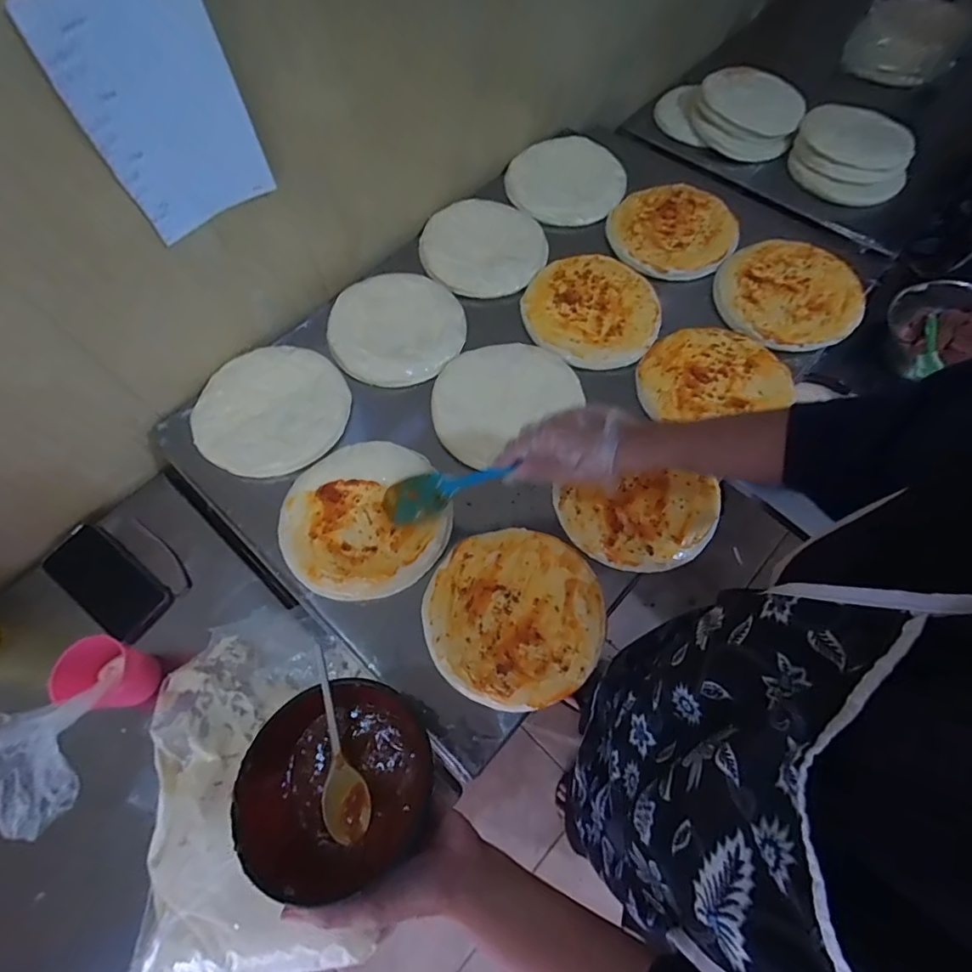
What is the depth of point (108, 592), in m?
0.663
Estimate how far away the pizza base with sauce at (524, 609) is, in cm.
55.3
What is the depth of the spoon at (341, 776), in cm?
40.9
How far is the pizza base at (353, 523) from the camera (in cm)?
60.1
